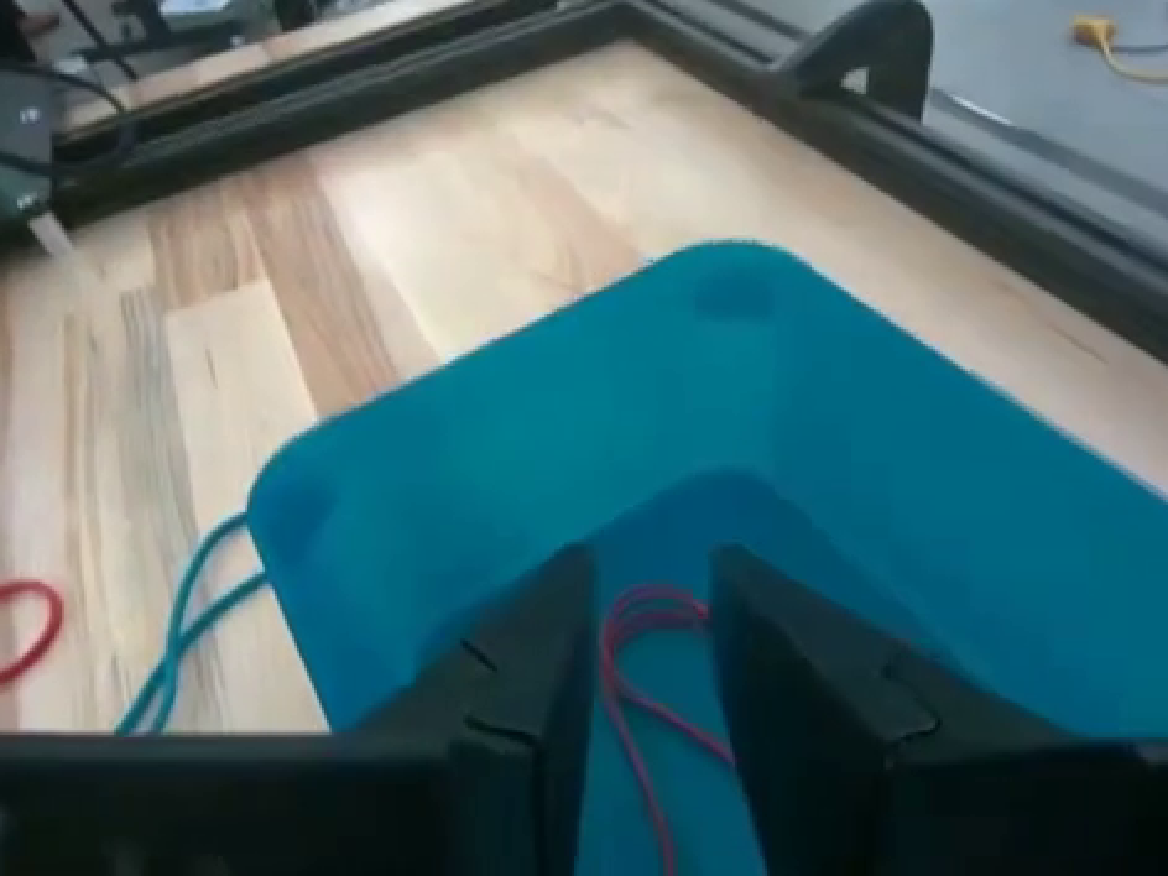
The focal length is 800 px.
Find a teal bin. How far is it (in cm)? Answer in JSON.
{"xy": [713, 409], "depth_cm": 20.8}
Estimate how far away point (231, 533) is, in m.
0.236
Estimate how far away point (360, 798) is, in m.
0.036
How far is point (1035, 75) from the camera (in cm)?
209.6
